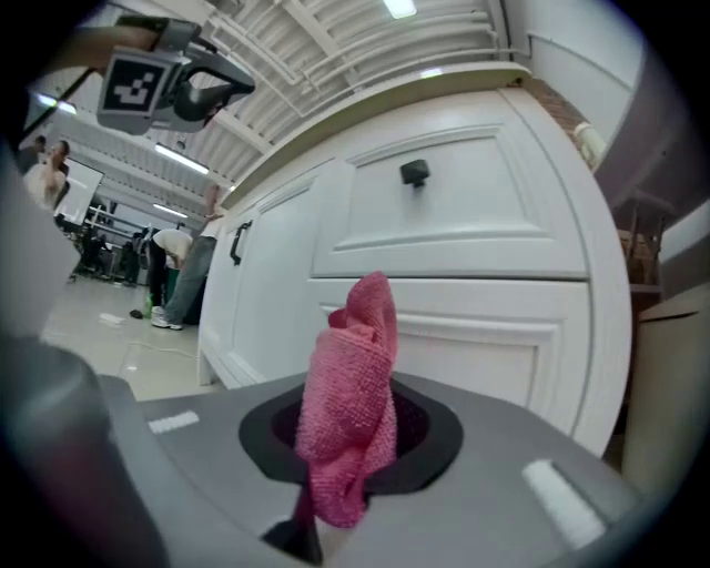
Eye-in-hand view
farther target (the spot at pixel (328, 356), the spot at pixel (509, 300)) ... spot at pixel (509, 300)
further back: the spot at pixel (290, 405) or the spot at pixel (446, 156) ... spot at pixel (446, 156)
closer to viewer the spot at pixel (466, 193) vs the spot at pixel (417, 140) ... spot at pixel (466, 193)
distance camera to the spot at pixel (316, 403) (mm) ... 64
